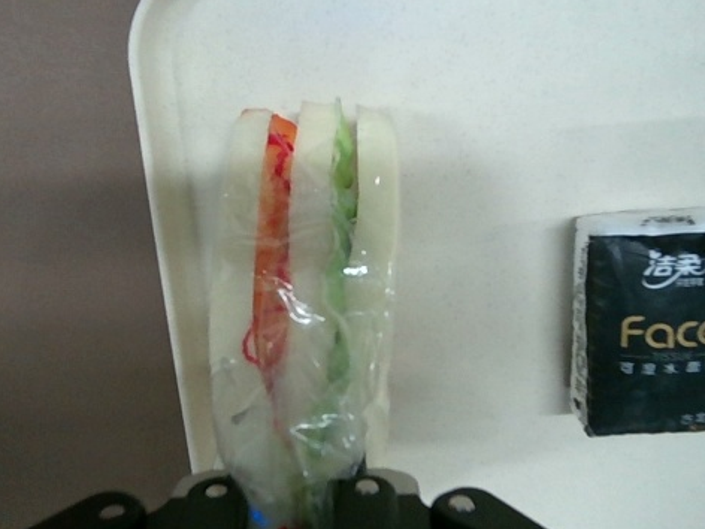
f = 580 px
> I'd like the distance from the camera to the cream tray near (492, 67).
18.9 cm
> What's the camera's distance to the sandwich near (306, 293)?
14.4 cm
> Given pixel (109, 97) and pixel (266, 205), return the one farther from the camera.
pixel (109, 97)
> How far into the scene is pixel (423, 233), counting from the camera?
20.7 cm
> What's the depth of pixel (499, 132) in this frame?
19.5 cm
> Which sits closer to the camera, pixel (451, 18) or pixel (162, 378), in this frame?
pixel (451, 18)
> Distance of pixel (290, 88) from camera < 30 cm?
yes
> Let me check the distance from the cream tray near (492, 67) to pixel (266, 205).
9.0 cm
